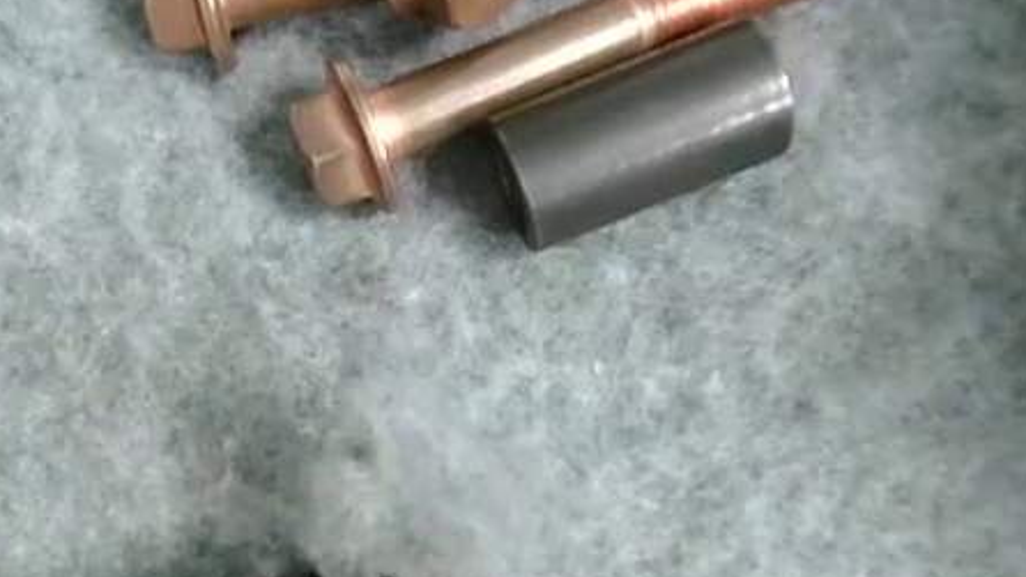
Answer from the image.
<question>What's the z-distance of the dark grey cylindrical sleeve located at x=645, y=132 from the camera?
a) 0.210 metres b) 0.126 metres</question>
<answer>b) 0.126 metres</answer>
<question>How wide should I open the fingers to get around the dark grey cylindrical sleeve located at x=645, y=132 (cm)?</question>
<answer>1.7 centimetres</answer>
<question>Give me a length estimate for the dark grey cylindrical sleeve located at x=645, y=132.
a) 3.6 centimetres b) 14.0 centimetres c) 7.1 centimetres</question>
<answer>a) 3.6 centimetres</answer>
